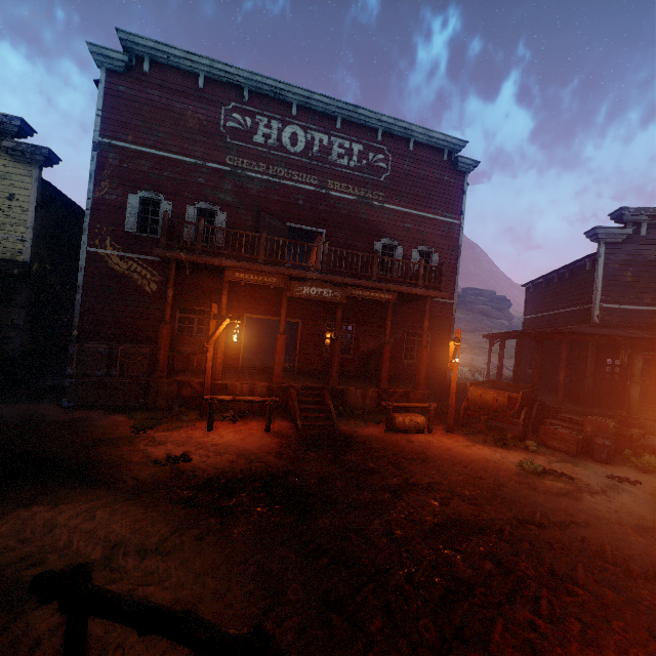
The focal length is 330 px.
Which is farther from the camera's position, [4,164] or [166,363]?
[4,164]

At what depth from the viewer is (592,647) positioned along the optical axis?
3.29 meters

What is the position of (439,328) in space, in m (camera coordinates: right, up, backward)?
(5.51, -0.03, -16.25)

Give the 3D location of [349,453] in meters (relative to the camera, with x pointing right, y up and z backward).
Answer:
(0.51, -3.06, -8.00)

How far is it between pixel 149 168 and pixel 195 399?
8.85 meters

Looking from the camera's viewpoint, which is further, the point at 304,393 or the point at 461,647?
the point at 304,393

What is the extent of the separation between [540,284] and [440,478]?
16.5 m

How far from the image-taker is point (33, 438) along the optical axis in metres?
7.07

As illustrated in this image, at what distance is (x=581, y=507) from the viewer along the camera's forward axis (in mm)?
6312

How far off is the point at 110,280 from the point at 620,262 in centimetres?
1984

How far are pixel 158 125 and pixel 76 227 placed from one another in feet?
19.4

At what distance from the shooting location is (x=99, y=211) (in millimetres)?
11898

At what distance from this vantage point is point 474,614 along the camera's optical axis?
356cm

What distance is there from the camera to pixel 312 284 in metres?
10.9

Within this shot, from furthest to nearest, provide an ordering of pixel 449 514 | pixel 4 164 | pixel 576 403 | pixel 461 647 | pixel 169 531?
1. pixel 576 403
2. pixel 4 164
3. pixel 449 514
4. pixel 169 531
5. pixel 461 647

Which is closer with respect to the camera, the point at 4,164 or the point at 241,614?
the point at 241,614

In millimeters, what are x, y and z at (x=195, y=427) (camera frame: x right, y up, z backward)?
(-3557, -2678, -8789)

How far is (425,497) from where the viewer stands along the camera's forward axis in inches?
240

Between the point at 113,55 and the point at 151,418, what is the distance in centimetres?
1278

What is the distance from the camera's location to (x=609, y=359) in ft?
43.3

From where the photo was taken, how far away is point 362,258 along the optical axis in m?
15.0

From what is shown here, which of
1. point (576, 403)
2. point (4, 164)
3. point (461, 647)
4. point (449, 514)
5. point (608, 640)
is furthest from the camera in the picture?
point (576, 403)

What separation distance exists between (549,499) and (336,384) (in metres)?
6.77
